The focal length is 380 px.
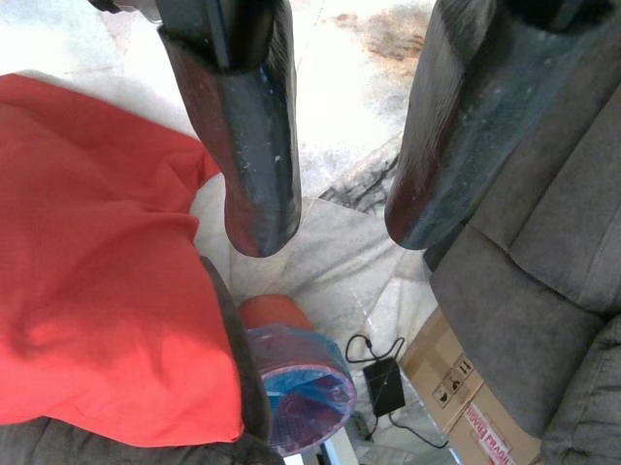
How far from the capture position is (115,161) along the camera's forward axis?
525 millimetres

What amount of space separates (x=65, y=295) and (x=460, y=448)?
97.1 cm

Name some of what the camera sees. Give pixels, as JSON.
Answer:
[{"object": "blue bag", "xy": [302, 387]}]

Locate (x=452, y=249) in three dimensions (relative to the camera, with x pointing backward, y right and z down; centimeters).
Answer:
(-85.8, 31.3, 2.8)

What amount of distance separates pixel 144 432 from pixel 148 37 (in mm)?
566

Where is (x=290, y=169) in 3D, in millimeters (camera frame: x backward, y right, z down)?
(-68, -4, -12)

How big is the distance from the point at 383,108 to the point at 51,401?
69.0 cm

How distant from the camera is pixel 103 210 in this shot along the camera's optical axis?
355 mm

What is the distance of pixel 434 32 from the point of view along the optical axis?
73mm

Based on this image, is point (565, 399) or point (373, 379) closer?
point (565, 399)

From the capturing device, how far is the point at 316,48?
0.667m

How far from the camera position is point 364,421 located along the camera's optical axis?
1217 millimetres

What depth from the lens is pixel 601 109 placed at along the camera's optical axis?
0.638 m

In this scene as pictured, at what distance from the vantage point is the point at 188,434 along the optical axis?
11.85 inches

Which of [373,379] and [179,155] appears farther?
[373,379]

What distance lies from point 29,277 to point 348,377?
1.948 ft

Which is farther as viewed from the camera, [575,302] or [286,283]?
[286,283]

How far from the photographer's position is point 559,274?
61.6cm
